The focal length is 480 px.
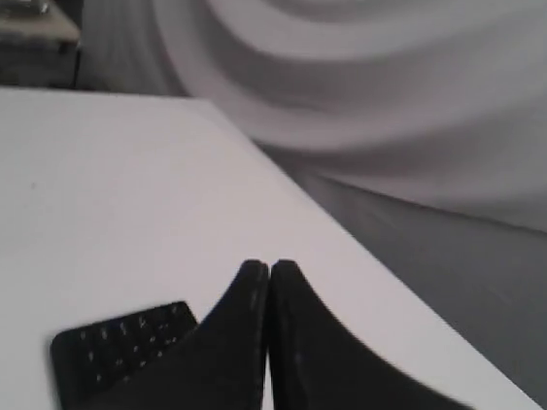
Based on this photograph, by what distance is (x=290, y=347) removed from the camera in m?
0.077

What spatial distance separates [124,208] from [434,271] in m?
0.810

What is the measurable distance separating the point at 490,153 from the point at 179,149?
66.1 cm

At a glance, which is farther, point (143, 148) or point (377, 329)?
point (143, 148)

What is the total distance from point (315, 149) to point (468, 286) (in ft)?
1.695

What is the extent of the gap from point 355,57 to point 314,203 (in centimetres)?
50.0

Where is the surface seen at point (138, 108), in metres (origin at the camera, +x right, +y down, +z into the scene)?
(-0.270, -0.193, 0.946)

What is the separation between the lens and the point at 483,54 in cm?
99.9

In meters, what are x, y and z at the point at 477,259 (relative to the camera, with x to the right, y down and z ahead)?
(0.464, 0.124, 1.114)

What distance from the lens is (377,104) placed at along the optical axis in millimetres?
1175

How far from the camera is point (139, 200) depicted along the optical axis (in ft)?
2.284

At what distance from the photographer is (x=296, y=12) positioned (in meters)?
1.269

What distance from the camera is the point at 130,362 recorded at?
0.454 meters

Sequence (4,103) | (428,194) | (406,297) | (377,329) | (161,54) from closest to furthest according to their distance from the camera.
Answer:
1. (377,329)
2. (406,297)
3. (4,103)
4. (428,194)
5. (161,54)

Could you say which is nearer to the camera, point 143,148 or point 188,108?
point 143,148

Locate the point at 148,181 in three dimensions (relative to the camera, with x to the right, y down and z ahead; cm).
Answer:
(-19.6, -3.7, 74.4)

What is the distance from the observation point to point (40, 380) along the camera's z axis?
0.432 metres

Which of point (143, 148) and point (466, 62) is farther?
point (466, 62)

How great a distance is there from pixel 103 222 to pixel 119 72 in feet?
4.706

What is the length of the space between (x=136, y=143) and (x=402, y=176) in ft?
2.179

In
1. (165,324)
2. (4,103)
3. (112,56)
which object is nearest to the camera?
(165,324)

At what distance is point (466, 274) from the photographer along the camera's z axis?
1.137 m

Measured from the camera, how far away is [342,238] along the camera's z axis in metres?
0.791
